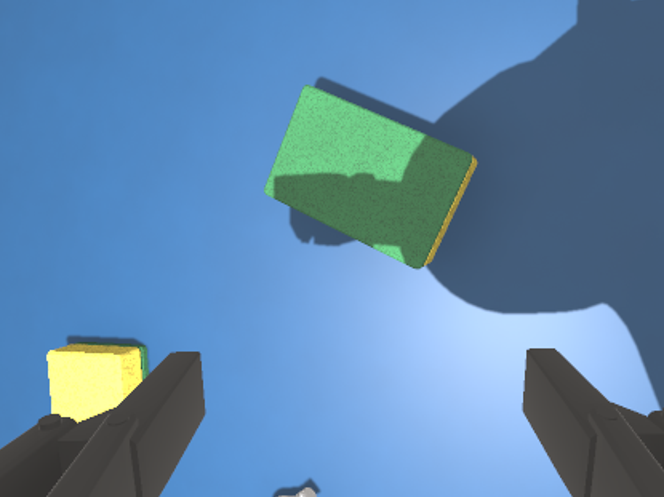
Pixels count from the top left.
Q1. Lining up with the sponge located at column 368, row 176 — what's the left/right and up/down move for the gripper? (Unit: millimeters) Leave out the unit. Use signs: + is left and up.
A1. [-3, 52]

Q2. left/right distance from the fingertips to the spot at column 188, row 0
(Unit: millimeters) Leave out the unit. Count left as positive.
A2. 117

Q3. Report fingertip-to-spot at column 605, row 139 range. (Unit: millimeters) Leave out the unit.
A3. 195

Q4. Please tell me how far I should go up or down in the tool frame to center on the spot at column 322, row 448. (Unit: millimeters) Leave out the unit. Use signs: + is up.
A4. -129

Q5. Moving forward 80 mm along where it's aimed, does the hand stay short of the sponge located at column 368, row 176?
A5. Yes.

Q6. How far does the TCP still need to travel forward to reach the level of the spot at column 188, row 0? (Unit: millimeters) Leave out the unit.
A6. 221

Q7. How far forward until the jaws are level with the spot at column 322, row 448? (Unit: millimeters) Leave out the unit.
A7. 149

